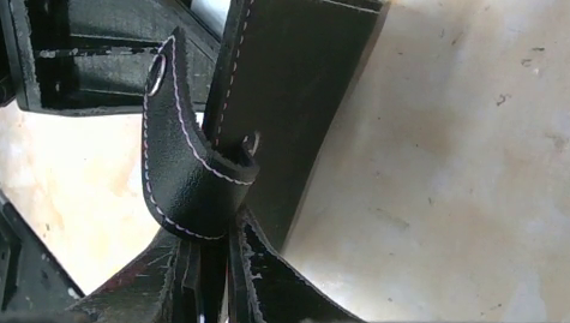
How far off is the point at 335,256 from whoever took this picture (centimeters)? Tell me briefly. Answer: From where the picture was taken, the point at 335,256 is about 18.7 cm away.
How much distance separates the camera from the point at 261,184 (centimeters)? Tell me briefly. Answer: Looking through the camera, the point at 261,184 is about 16.2 cm away.
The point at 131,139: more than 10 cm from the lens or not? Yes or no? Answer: yes
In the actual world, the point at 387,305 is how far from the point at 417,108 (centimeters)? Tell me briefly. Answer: The distance separating the point at 387,305 and the point at 417,108 is roughly 6.4 cm.
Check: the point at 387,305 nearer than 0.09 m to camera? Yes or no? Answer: no
